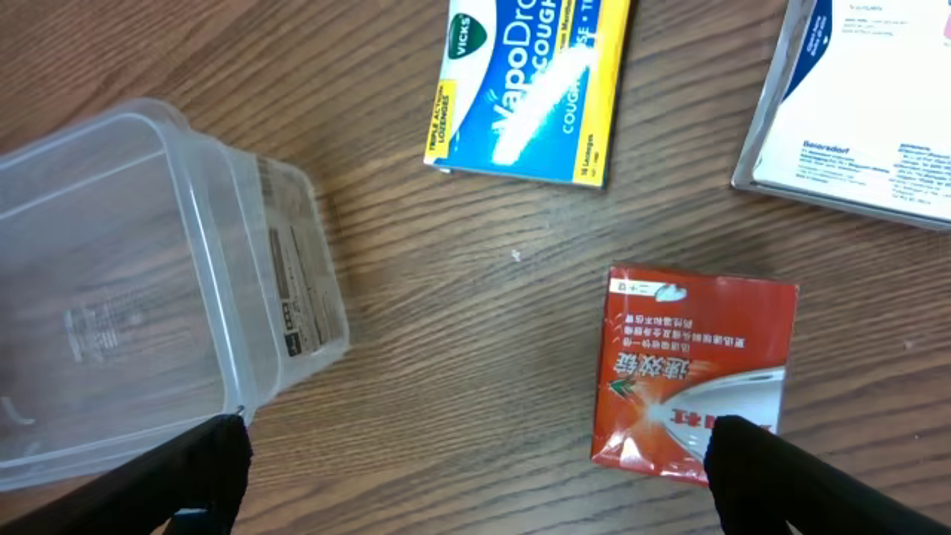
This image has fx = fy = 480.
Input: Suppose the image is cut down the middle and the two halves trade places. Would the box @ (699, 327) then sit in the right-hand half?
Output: No
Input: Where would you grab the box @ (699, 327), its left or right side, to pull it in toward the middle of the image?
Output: Left
